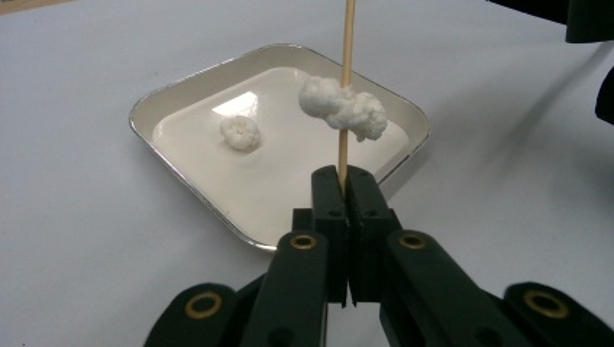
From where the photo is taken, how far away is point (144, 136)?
176 mm

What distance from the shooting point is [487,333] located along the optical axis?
0.154ft

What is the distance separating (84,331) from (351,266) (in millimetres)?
117

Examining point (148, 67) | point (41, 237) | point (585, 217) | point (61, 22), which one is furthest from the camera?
point (61, 22)

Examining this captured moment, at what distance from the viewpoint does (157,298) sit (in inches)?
5.41

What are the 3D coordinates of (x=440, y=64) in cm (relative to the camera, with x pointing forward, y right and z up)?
(29.7, 12.7, 10.4)

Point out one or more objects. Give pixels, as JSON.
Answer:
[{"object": "thin wooden skewer", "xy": [346, 80]}]

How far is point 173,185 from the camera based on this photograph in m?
0.179

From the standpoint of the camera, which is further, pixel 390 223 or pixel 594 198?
pixel 594 198

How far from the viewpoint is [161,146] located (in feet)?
0.643

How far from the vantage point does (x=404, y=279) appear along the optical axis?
61 millimetres

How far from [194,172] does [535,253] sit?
19.4 centimetres

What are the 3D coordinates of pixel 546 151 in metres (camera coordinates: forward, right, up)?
(0.224, 0.172, 0.016)

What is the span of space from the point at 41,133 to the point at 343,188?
208 mm

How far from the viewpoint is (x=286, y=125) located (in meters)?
0.218

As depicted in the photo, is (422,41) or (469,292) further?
(422,41)

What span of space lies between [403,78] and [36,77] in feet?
0.959

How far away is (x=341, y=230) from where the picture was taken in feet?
0.261
